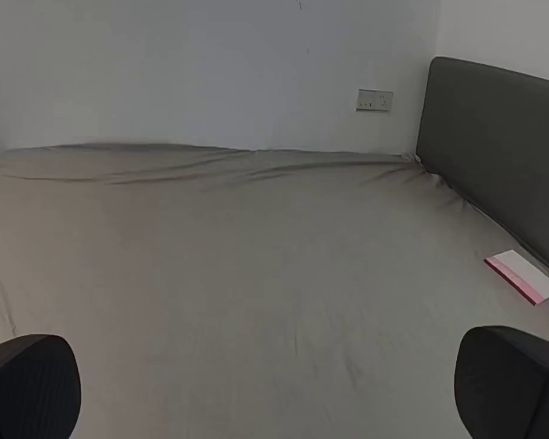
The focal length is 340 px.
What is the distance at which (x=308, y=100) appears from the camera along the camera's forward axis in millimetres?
1391

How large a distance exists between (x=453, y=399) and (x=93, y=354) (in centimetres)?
61.6

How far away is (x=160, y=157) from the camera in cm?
127.5

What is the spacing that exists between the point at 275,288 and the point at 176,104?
95.0 cm

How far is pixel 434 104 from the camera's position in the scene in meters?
1.35

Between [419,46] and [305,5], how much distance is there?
57.2 centimetres

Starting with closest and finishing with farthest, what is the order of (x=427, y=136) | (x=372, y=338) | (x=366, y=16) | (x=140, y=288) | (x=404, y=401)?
(x=404, y=401) → (x=372, y=338) → (x=140, y=288) → (x=366, y=16) → (x=427, y=136)

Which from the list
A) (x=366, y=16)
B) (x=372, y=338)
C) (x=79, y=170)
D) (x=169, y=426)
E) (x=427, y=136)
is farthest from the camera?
(x=427, y=136)

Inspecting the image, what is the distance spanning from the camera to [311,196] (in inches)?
43.88

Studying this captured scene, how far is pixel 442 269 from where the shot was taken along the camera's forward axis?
807mm

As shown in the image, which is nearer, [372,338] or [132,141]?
[372,338]

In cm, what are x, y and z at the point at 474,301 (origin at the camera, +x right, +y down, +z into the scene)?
(46.9, 20.5, 70.0)

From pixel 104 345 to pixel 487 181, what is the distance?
1.24m

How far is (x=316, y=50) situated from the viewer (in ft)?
4.21

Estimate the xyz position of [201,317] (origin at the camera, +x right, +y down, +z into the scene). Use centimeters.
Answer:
(-13.7, 18.9, 62.5)

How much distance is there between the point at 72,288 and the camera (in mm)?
633

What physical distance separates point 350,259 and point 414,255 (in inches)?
7.38

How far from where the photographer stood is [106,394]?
449 mm

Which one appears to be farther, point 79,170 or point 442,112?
point 442,112

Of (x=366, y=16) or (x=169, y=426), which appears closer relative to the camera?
(x=169, y=426)

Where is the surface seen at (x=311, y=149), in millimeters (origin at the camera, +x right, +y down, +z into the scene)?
(170, -316, 1513)

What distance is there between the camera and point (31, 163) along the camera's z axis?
1.13m

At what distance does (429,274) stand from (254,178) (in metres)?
0.67
